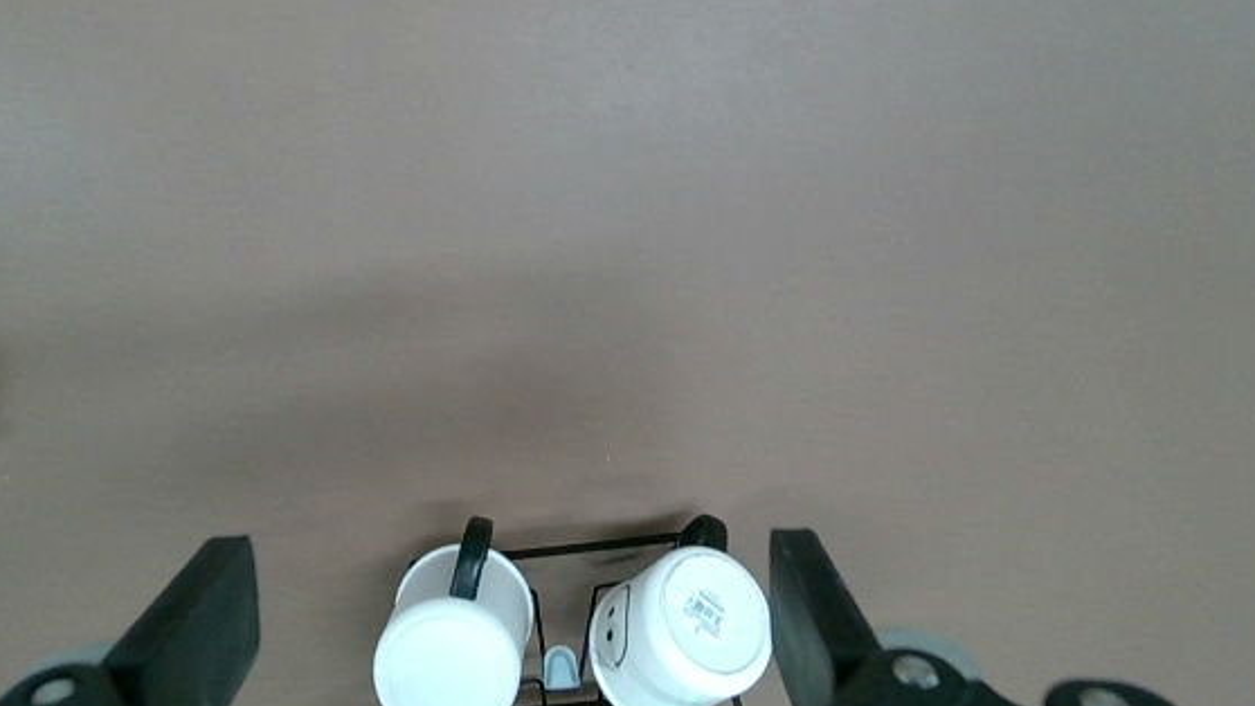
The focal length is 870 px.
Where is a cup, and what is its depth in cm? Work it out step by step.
Position in the image: (455, 637)
Edge pixels: (394, 609), (522, 652)
Size in the image = √((522 - 394)² + (652 - 609)²) = 135 px
Physical size ≈ 8.0 cm
Distance from the camera = focal length × physical size / size in the image = 870 × 8.0 / 135 = 51.6 cm
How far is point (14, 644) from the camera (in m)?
0.659
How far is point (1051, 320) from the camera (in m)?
0.639
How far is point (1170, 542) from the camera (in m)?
0.658
